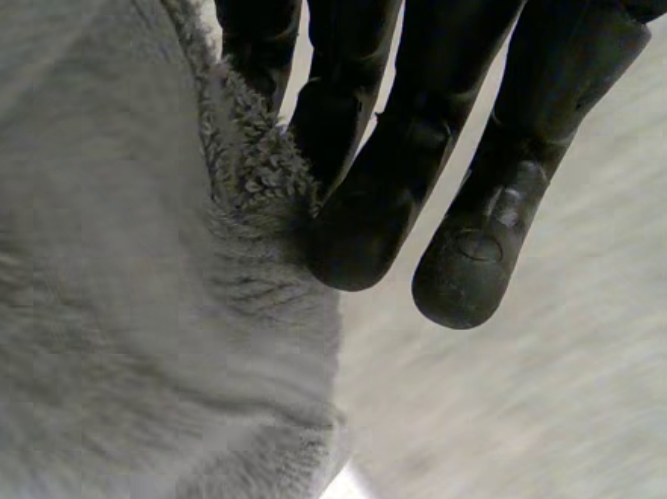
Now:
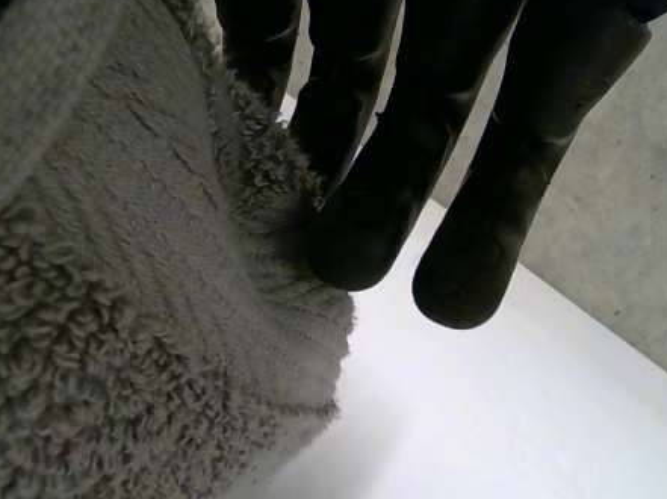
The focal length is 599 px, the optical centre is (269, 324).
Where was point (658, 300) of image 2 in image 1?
out of view
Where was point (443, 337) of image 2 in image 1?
out of view
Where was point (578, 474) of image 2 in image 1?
out of view
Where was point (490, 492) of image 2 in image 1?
out of view
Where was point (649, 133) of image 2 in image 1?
[554, 491]
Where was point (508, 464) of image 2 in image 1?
out of view
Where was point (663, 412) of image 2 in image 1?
out of view
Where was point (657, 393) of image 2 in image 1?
out of view
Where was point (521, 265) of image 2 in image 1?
out of view
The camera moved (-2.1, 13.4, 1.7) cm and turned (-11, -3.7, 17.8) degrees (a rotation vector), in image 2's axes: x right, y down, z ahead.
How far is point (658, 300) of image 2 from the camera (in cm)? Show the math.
In image 1: out of view, so can't triangulate
Estimated depth ≈ 58.6 cm
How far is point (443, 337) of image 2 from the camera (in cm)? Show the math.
In image 1: out of view, so can't triangulate
Estimated depth ≈ 44.0 cm
